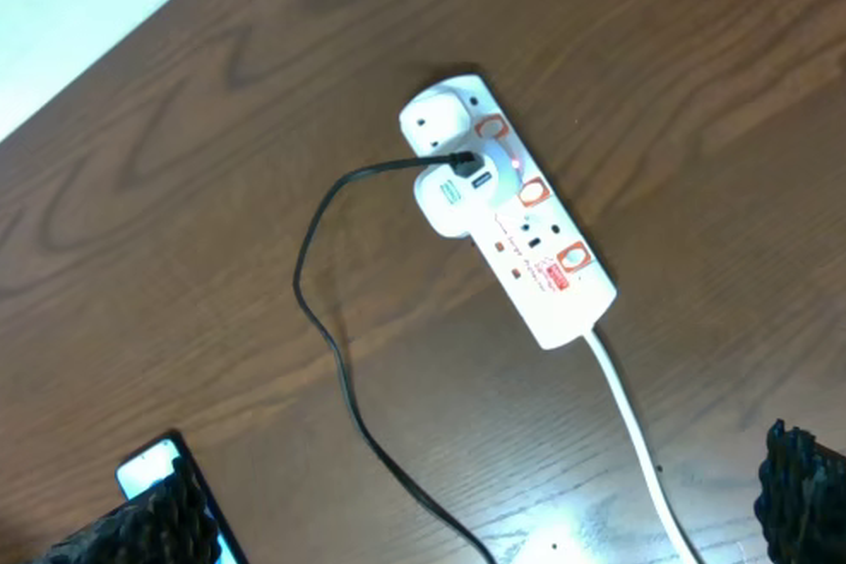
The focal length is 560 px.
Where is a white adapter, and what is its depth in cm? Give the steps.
Pixel: (488, 199)
Edges: (420, 95), (577, 336)
Size in the image = sqrt((577 - 420)**2 + (336 - 95)**2) = 288 px
Actual size ~ 20.2 cm
Distance from the camera = focal length * actual size / size in the image = 560 * 20.2 / 288 = 39.3 cm
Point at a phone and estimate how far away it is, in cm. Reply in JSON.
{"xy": [146, 467], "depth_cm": 48.4}
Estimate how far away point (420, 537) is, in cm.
44.2
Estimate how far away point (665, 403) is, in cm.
39.9
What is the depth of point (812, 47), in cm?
36.9
